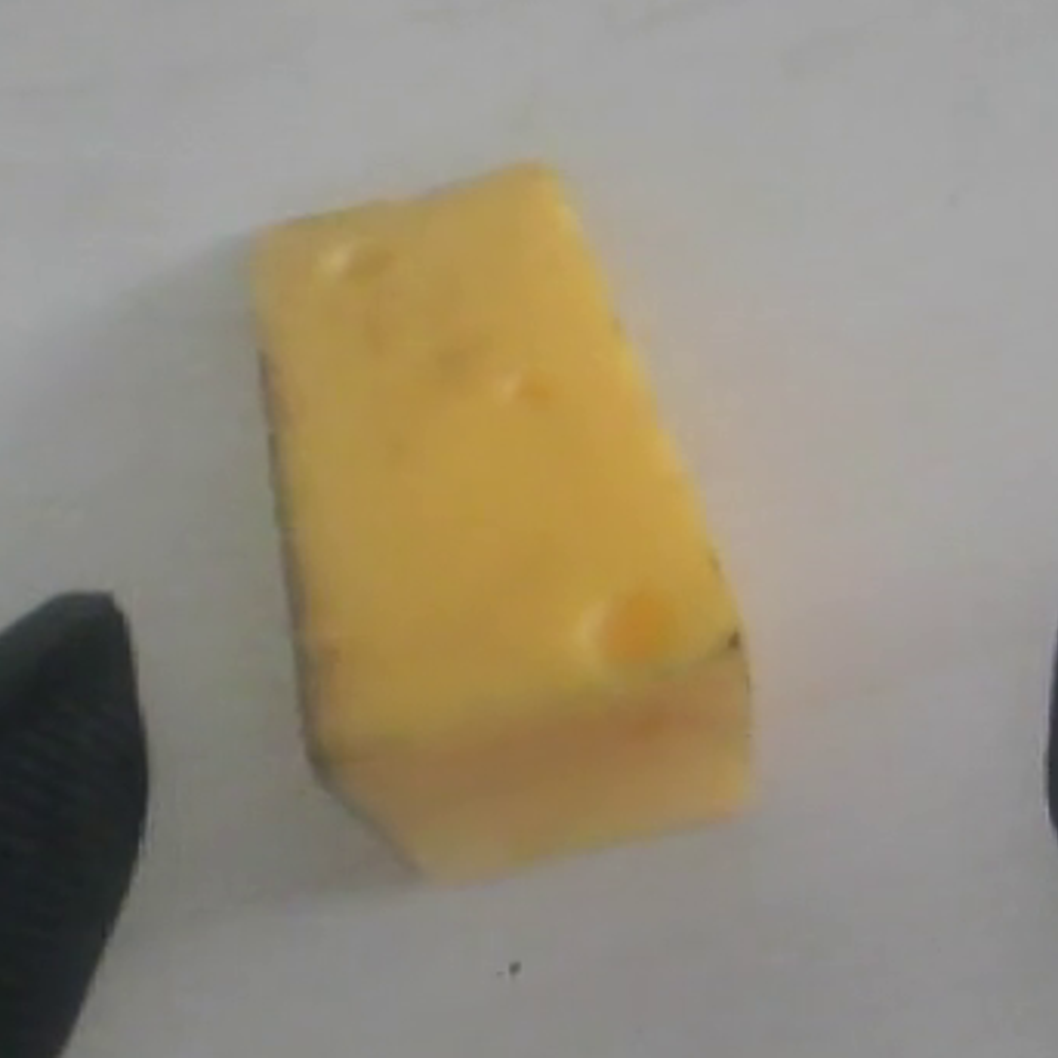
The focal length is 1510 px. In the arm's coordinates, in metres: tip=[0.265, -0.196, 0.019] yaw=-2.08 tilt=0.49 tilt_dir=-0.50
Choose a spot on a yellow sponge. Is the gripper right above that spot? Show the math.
Yellow sponge: pixel (501, 525)
Going straight down, the gripper lands at: (621, 800)
Offset right in the image ~ -0.009 m
Offset up in the image ~ 0.022 m
Image right, in the arm's axes = (cos(yaw), sin(yaw)) = (cos(-2.08), sin(-2.08)) = (-0.487, -0.873)
Image up, in the arm's axes = (-sin(yaw), cos(yaw)) = (0.873, -0.487)
Move = offset right * image right + offset up * image up = -0.009 * (-0.487, -0.873) + 0.022 * (0.873, -0.487) = (0.024, -0.003) m
New position = tip + move = (0.265, -0.196) + (0.024, -0.003) = (0.289, -0.199) m
Distance to move = sqrt(0.024**2 + (-0.003)**2) = 0.024 m
Lined up (within 0.02 m)? 0.024 >= 0.02, so no
